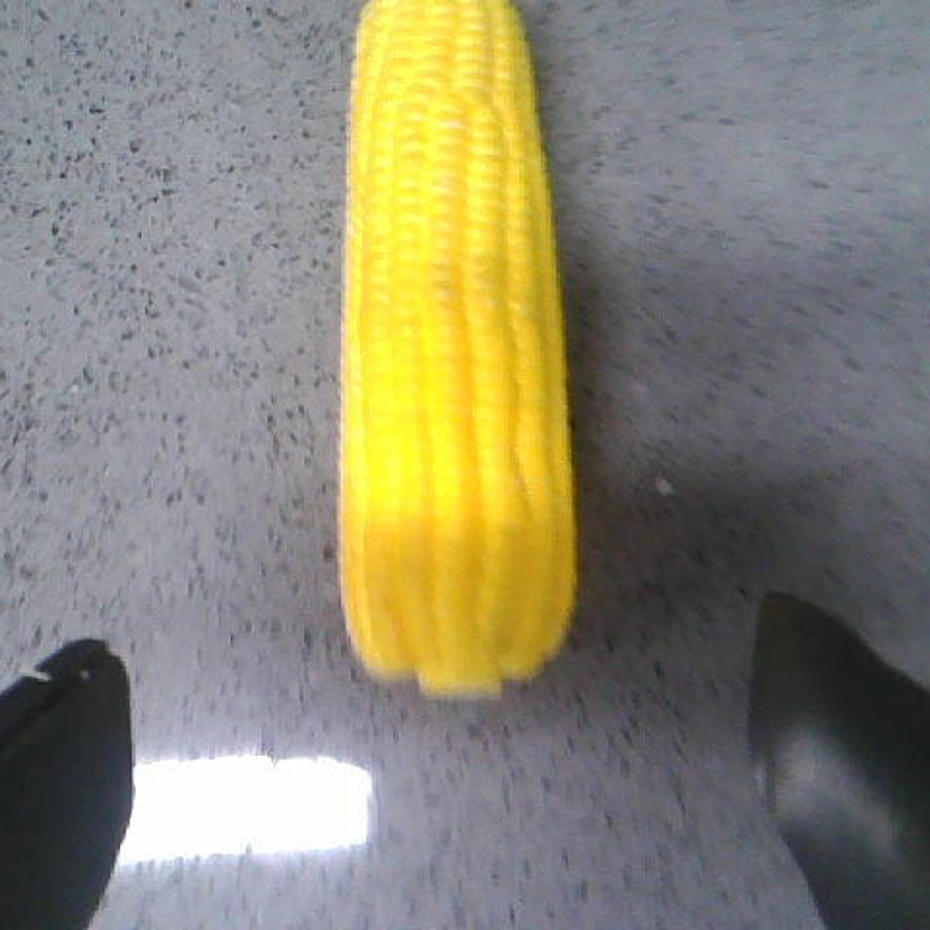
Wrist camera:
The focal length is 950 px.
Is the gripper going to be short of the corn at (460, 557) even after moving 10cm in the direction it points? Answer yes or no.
no
